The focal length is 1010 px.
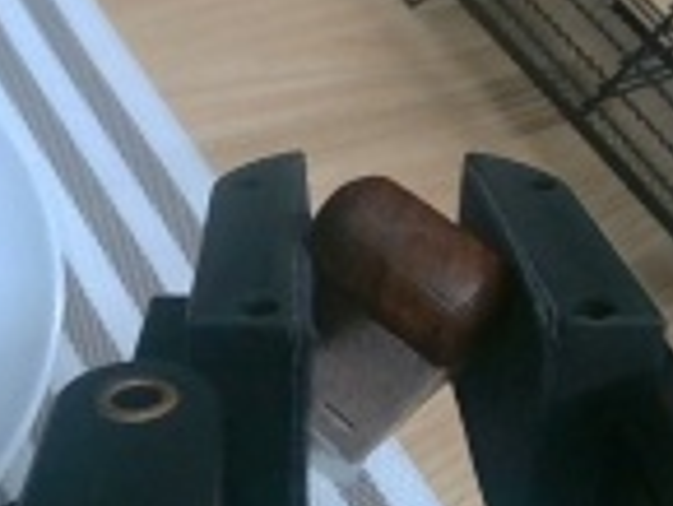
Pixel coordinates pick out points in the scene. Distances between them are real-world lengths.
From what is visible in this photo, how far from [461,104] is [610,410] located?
326 millimetres

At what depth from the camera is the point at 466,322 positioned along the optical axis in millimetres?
93

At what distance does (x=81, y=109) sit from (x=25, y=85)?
19 mm

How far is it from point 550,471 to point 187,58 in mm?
293

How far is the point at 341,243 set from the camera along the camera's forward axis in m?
0.096

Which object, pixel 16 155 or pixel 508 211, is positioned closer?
pixel 508 211

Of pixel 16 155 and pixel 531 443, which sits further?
pixel 16 155

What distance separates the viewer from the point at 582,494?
8.3 centimetres

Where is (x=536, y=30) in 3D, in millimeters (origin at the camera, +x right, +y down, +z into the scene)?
(86, -97, 439)

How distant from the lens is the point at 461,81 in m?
0.406

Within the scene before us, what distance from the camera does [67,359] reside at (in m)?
0.270

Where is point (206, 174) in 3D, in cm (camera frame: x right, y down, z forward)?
(-4.3, -2.6, 32.6)

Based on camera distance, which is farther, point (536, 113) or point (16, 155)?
point (536, 113)

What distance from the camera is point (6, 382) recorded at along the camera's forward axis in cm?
24.4

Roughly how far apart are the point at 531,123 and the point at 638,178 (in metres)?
0.052

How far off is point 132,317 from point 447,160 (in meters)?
0.145

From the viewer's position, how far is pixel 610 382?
7.9cm

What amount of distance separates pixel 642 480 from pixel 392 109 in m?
0.312

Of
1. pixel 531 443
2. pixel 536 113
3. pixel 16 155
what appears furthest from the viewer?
pixel 536 113

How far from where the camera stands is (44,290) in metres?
0.259

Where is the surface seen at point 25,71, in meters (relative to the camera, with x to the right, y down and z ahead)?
(-0.101, -0.059, 0.320)

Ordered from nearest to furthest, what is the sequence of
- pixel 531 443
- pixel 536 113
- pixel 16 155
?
pixel 531 443
pixel 16 155
pixel 536 113

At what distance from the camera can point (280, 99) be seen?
14.14 inches
